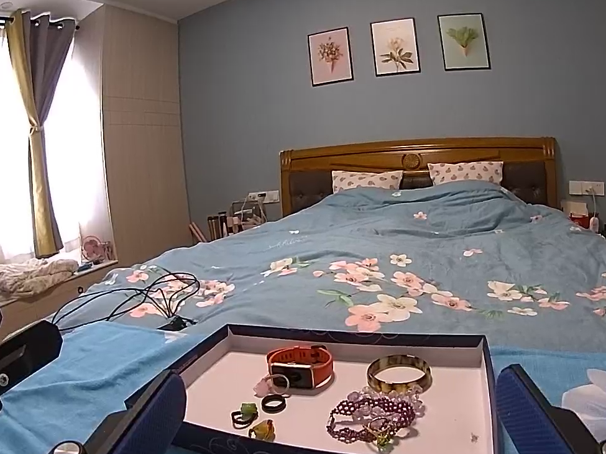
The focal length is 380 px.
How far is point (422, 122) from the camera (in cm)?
225.2
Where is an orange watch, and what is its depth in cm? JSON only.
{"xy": [293, 367], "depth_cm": 35.0}
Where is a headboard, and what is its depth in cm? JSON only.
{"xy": [531, 166], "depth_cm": 200.0}
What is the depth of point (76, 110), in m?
2.13
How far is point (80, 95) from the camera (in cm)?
210.2
